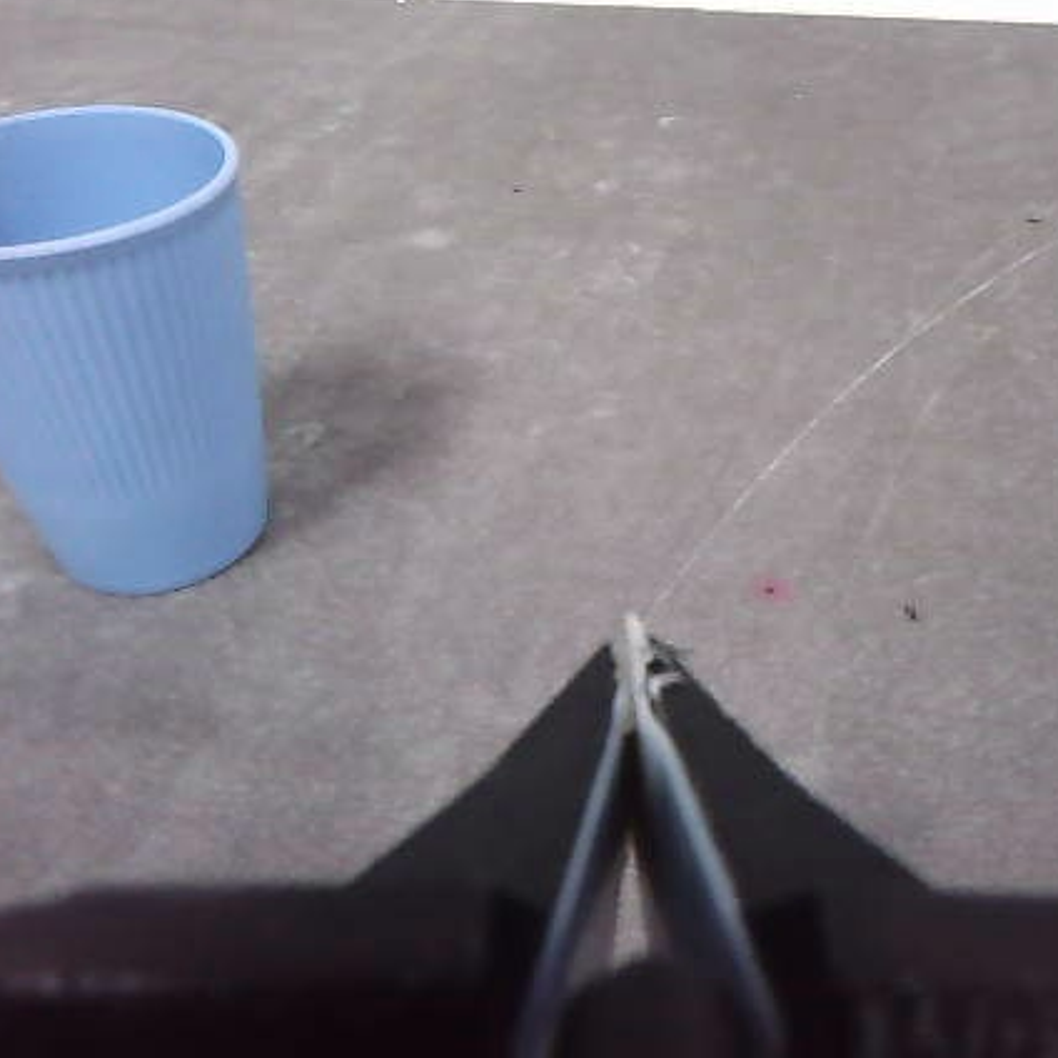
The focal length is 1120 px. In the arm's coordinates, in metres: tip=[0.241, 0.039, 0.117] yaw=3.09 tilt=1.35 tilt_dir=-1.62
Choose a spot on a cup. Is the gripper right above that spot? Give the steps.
Cup: at (78, 348)
Where the gripper would land: below the picture
Gap right in the picture ≈ -0.118 m
Gap up in the picture ≈ 0.116 m
Picture right, in the arm's axes = (cos(yaw), sin(yaw)) = (cos(3.09), sin(3.09)) = (-0.999, 0.052)
Picture up, in the arm's axes = (-sin(yaw), cos(yaw)) = (-0.052, -0.999)
Move = gap right * picture right + gap up * picture up = -0.118 * (-0.999, 0.052) + 0.116 * (-0.052, -0.999) = (0.112, -0.122) m
Goal = tip + move = (0.241, 0.039) + (0.112, -0.122) = (0.353, -0.083) m
Length of the move = sqrt(0.112^2 + (-0.122)^2) = 0.166 m
Lined up (within 0.02 m)? 0.166 >= 0.02, so no
